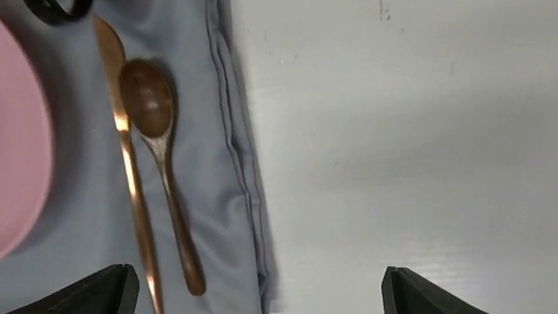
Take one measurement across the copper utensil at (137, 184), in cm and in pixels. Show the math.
True size: about 19.3 cm
Edge pixels: (105, 22), (162, 304)
Size in pixels = sqrt((162 - 105)^2 + (304 - 22)^2) = 288 px
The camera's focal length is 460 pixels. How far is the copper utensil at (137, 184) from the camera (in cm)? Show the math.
Depth = focal length * true size / size in pixels = 460 * 19.3 / 288 = 30.8 cm
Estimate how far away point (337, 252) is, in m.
0.31
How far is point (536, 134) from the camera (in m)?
0.28
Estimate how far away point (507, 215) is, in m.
0.29
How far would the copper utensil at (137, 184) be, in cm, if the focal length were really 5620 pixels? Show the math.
Depth = focal length * true size / size in pixels = 5620 * 19.3 / 288 = 376.6 cm
